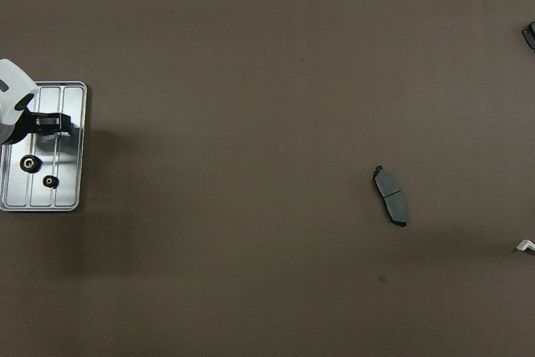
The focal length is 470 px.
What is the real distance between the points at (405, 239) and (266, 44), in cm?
45.0
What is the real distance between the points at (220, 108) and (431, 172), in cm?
41.5
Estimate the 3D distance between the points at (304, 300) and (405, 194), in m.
0.268
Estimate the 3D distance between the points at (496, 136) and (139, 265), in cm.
70.4
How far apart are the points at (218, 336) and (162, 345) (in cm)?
10.1
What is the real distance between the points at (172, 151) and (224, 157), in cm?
9.7
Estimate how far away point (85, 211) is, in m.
0.854
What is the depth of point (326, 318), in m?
0.843
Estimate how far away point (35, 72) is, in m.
0.893
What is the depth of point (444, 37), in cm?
91.4
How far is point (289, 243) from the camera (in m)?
0.855
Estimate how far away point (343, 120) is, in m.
0.887
